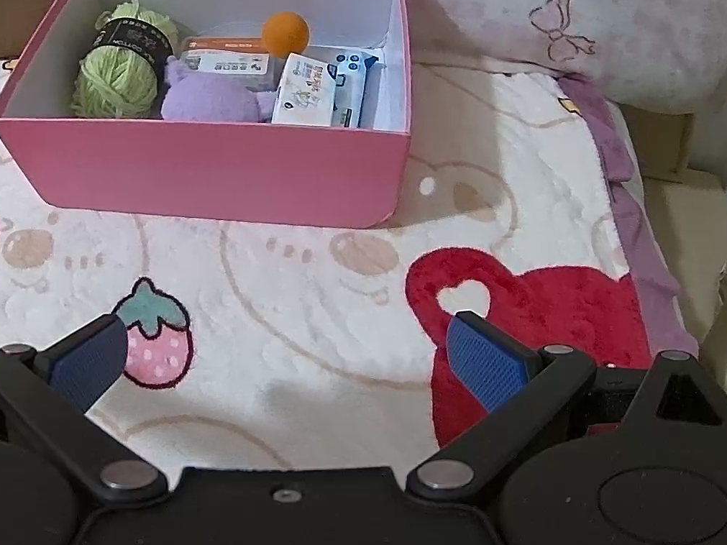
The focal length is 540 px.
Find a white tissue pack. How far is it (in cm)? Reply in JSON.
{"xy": [315, 90], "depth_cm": 40.6}
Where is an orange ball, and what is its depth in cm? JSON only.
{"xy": [284, 32], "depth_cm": 42.0}
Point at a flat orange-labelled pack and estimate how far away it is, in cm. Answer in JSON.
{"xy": [229, 59], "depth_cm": 44.3}
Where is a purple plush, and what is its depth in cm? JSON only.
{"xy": [211, 97], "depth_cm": 40.4}
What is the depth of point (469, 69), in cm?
46.4
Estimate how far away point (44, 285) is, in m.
0.366
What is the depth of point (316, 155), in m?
0.319
